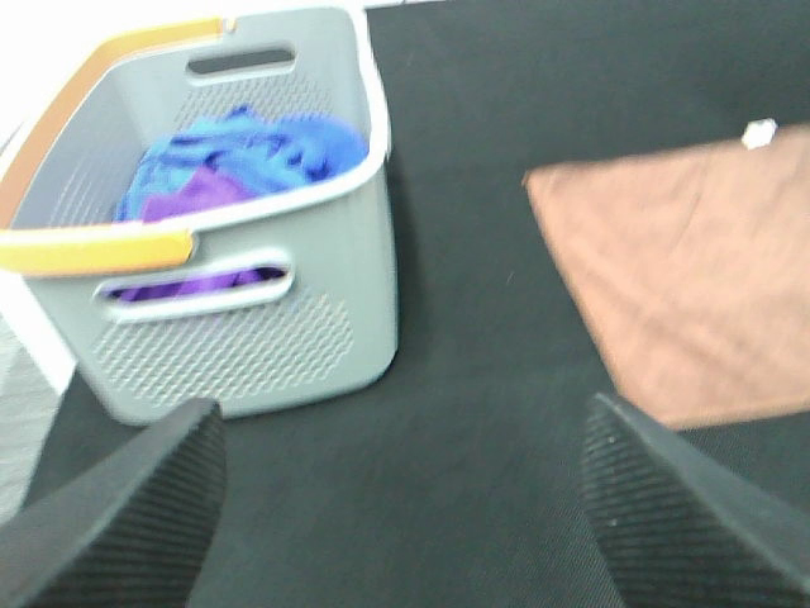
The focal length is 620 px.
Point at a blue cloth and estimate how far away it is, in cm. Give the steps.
Position in the image: (282, 155)
Edge pixels: (135, 173), (353, 131)
Apparent span = sqrt((353 - 135)**2 + (173 - 131)**2) = 222 px
Actual span ~ 21.9 cm
Distance = focal length * actual span / apparent span = 620 * 21.9 / 222 = 61.2 cm
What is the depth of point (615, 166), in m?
0.69
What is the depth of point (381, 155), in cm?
39.4
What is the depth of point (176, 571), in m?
0.10
